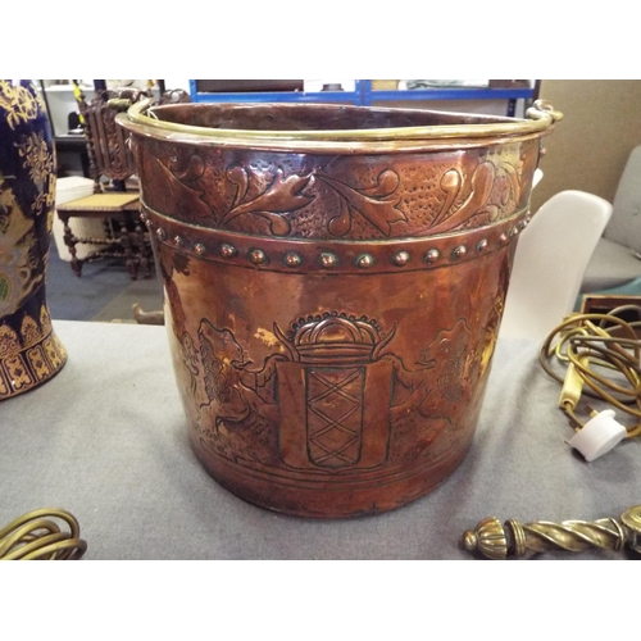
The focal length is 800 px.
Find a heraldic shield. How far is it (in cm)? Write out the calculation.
Pixel: (335, 395)
Edge pixels: (331, 469), (337, 316)
Span in pixels = √((337 - 331)² + (469 - 316)²) = 153 px
Physical span ≈ 12.1 cm
Distance from the camera = focal length × physical span / span in pixels = 800 × 12.1 / 153 = 63.3 cm
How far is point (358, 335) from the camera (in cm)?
60.1
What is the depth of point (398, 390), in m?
0.634
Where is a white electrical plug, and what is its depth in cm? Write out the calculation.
Pixel: (598, 435)
Edge pixels: (578, 450), (617, 421)
Span in pixels = √((617 - 578)² + (450 - 421)²) = 49 px
Physical span ≈ 4.7 cm
Distance from the camera = focal length × physical span / span in pixels = 800 × 4.7 / 49 = 76.7 cm
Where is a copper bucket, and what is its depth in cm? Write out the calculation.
Pixel: (331, 287)
Edge pixels: (331, 514), (335, 107)
Span in pixels = √((335 - 331)² + (514 - 107)²) = 407 px
Physical span ≈ 30.9 cm
Distance from the camera = focal length × physical span / span in pixels = 800 × 30.9 / 407 = 60.7 cm
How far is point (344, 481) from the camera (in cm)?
67.6
